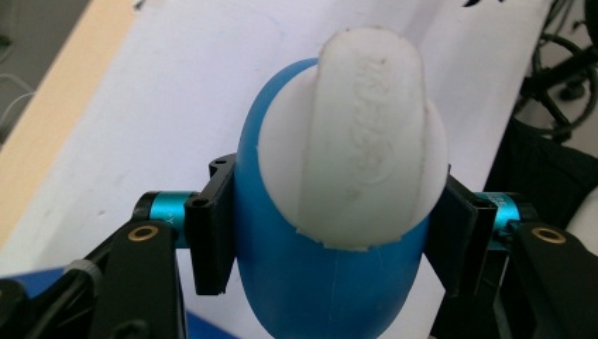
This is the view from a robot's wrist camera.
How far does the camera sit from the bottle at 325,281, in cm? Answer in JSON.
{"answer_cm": 7.8}
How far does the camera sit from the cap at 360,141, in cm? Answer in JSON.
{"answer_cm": 6.0}
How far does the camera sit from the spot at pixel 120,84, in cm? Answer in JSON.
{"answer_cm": 39.9}
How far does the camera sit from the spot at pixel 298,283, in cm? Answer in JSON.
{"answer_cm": 8.0}
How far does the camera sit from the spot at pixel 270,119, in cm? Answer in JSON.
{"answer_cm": 7.3}
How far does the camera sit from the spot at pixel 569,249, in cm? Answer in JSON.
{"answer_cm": 6.4}
